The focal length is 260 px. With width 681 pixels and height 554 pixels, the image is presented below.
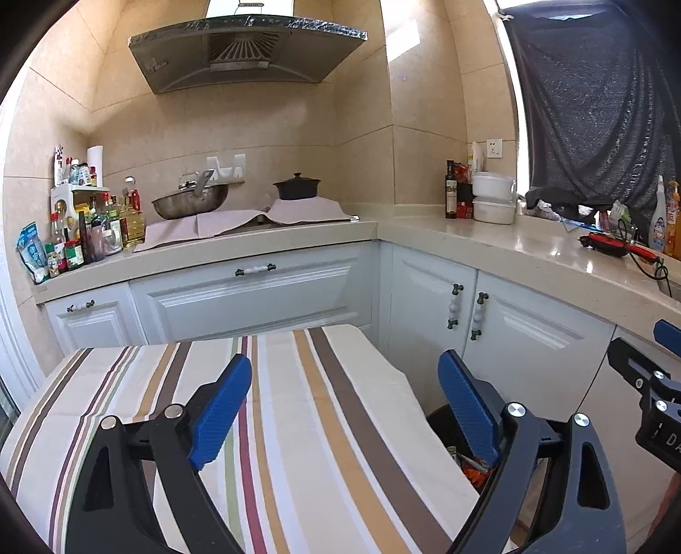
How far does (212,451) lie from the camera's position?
0.070 m

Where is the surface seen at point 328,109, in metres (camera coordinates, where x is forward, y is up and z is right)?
(1.161, 0.942, -0.082)

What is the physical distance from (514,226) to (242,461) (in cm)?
107.5

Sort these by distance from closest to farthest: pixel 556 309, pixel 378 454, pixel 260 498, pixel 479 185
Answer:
pixel 260 498 → pixel 378 454 → pixel 556 309 → pixel 479 185

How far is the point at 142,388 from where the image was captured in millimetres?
326

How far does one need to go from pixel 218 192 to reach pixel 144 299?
441 millimetres

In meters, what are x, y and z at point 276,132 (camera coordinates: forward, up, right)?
(1.097, 0.756, -0.336)

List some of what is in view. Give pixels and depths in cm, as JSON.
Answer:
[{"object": "bin", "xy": [443, 424], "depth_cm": 50.9}, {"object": "striped tablecloth", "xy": [298, 426], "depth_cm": 29.7}]

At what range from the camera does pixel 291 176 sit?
1202mm

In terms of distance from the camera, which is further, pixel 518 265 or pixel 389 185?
pixel 389 185

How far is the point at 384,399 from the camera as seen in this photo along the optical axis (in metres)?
0.340

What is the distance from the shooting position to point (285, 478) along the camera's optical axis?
0.220 meters

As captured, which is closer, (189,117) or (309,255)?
(309,255)

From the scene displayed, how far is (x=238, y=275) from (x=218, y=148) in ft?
2.489

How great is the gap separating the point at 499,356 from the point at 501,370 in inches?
1.36

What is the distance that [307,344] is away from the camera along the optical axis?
1.588 feet

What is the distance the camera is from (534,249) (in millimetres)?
426

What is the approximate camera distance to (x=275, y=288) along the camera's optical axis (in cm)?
76.2
